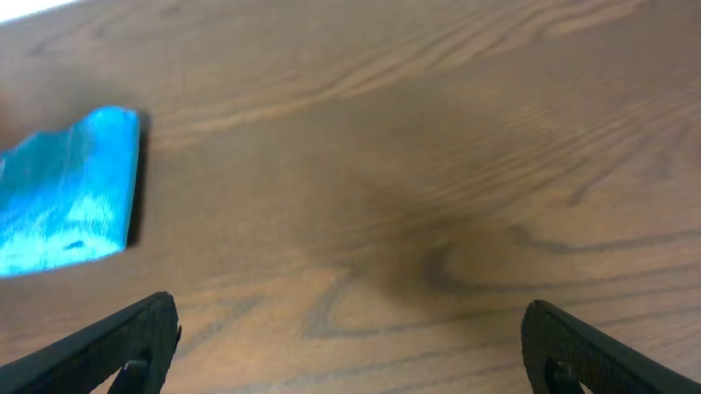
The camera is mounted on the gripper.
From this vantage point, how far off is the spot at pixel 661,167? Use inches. Roughly 11.1 inches.
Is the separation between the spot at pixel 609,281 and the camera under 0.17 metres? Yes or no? no
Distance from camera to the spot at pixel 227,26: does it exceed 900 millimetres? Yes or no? no
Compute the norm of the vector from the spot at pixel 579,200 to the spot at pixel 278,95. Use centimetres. Looks like 29.7 centimetres.
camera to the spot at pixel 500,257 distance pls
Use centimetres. Looks like 26.8 centimetres.
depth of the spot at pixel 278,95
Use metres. Approximately 0.379 metres.
